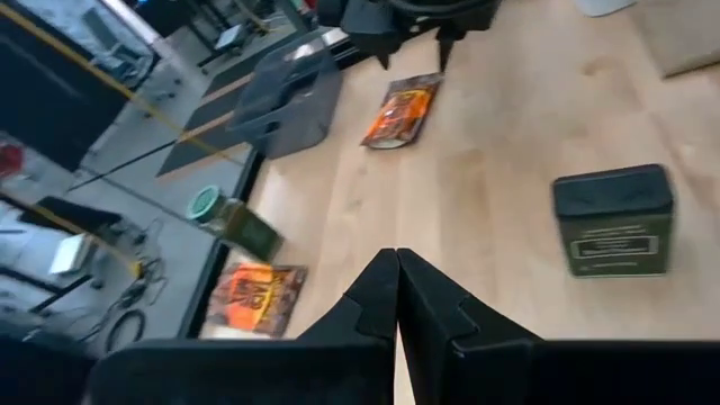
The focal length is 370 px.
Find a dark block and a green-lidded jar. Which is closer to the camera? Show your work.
Dark block: at (613, 219), depth: about 20.4 cm
Green-lidded jar: at (231, 223), depth: about 40.1 cm
Compare the depths: 20.4 < 40.1
Closer to the camera: dark block
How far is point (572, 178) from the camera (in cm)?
22.2
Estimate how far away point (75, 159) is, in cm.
450.1
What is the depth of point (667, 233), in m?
0.205
